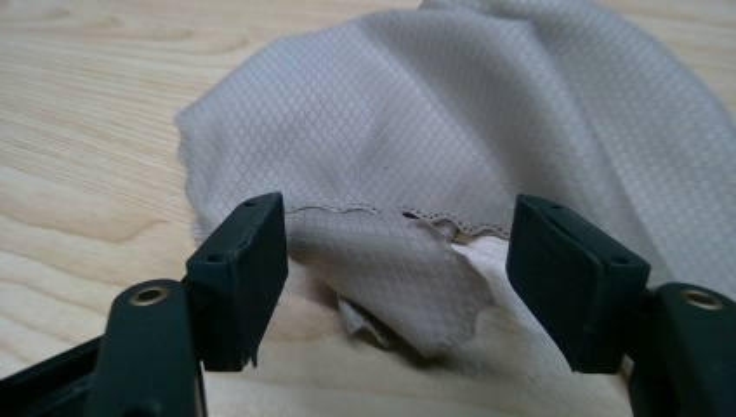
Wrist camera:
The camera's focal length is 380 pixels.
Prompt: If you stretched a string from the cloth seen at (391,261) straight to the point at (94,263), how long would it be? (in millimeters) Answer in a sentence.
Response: In the real scene, the cloth seen at (391,261) and the point at (94,263) are separated by 113 millimeters, point to point.

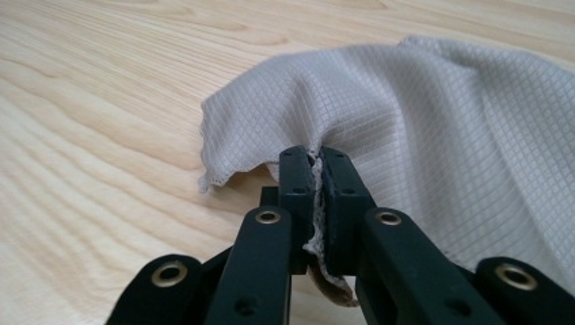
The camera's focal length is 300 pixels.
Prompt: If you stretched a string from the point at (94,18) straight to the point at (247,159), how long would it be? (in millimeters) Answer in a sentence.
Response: In the real scene, the point at (94,18) and the point at (247,159) are separated by 198 millimeters, point to point.

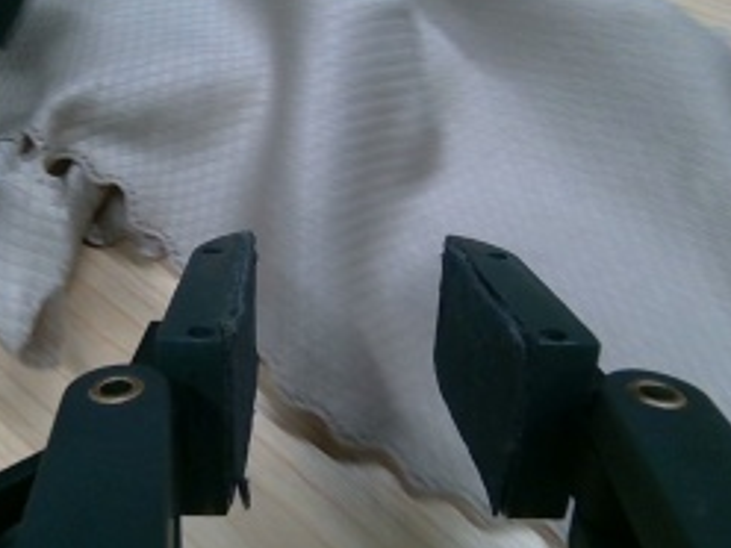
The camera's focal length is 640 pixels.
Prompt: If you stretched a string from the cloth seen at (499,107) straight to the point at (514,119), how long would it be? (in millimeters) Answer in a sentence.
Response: In the real scene, the cloth seen at (499,107) and the point at (514,119) are separated by 4 millimeters, point to point.

